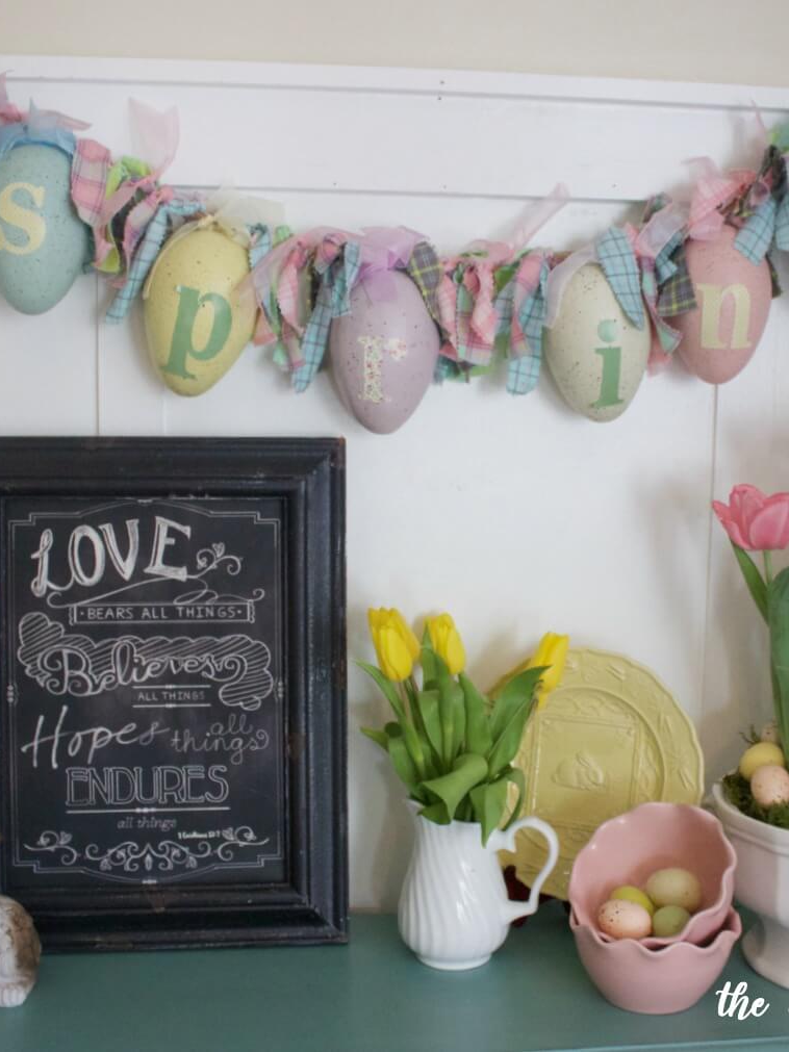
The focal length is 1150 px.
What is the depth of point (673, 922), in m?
0.96
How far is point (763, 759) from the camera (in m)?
1.04
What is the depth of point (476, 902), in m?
1.01
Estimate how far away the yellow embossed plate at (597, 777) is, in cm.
110.6
